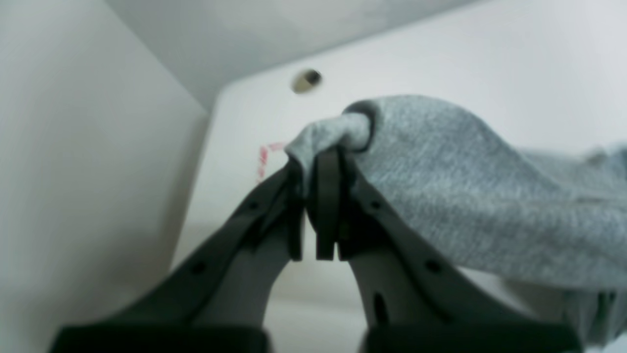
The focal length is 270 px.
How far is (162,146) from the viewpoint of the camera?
564 mm

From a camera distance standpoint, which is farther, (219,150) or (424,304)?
(219,150)

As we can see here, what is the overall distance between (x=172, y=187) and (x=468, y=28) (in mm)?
646

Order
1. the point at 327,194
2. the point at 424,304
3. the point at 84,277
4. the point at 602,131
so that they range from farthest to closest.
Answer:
1. the point at 84,277
2. the point at 602,131
3. the point at 327,194
4. the point at 424,304

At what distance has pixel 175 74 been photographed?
2.011 ft

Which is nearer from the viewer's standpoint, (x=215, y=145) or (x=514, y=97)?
(x=514, y=97)

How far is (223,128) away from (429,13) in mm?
478

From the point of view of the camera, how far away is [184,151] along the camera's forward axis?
60.5cm

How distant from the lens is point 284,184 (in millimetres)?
98

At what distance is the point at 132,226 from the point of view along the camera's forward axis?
1.611 feet

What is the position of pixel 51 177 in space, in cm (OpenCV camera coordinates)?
(-41.0, -0.3, 40.2)

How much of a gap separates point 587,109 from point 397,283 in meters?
0.414

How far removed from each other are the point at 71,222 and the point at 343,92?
500 mm

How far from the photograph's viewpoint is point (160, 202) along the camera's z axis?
541 millimetres

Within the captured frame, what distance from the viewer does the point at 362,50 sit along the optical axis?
1.762 feet

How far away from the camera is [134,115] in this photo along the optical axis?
0.525 m

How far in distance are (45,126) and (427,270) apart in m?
0.574

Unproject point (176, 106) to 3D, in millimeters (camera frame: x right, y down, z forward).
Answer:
(-325, -166, 606)

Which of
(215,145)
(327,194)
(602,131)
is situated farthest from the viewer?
(215,145)

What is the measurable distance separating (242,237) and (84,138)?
0.539m

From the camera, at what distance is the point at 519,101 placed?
35.8 centimetres

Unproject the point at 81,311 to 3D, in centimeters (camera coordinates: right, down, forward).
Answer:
(-37.3, 20.7, 41.0)
